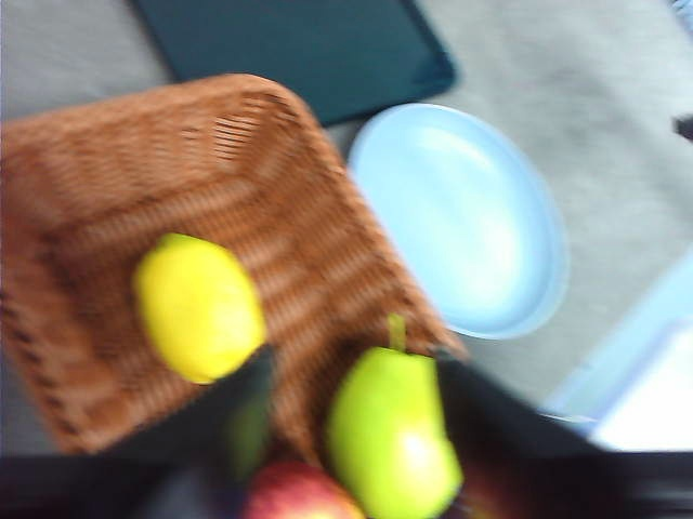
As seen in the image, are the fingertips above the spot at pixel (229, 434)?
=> yes
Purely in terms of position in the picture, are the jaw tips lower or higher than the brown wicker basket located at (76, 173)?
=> lower
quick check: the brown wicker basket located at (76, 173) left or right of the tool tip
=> left
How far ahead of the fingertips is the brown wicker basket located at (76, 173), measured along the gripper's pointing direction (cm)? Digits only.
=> 14.5
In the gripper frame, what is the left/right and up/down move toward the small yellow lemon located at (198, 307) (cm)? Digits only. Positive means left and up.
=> (+7.5, -3.3)
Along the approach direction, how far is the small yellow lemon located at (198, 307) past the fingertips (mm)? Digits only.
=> 99
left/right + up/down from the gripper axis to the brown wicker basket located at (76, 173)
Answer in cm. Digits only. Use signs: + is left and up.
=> (+14.7, +2.3)
